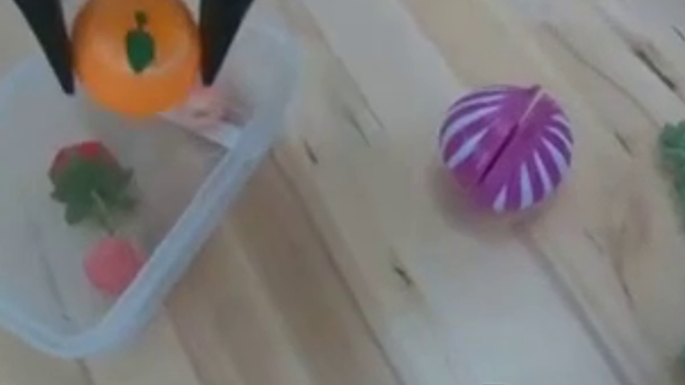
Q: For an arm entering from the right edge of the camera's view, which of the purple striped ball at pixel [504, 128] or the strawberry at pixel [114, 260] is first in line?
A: The purple striped ball.
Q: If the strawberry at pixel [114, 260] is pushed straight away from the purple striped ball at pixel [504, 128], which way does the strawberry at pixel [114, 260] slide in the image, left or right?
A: Left.
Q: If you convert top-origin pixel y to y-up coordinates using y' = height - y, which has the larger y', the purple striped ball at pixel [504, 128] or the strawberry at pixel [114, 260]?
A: The purple striped ball.
